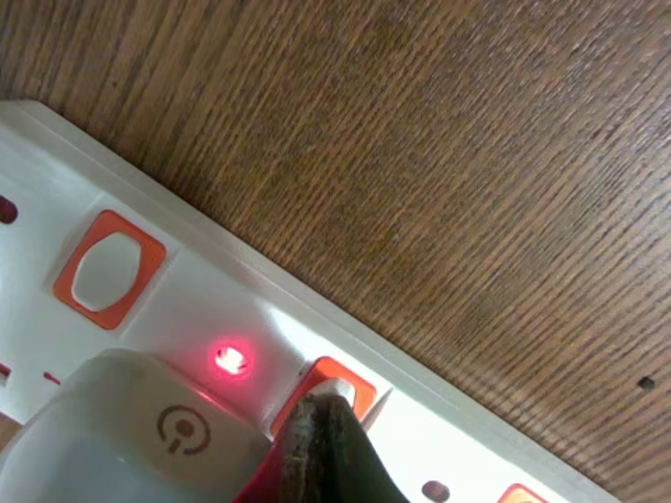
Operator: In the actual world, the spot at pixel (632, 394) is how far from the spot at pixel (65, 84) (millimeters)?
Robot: about 156mm
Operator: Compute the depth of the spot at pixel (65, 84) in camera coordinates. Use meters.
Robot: about 0.102m
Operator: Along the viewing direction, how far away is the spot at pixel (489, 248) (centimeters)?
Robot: about 10.5cm
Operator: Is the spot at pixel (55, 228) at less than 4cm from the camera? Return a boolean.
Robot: false
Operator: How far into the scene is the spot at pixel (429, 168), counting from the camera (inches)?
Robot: about 3.9in
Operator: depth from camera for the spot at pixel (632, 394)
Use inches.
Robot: about 4.5in
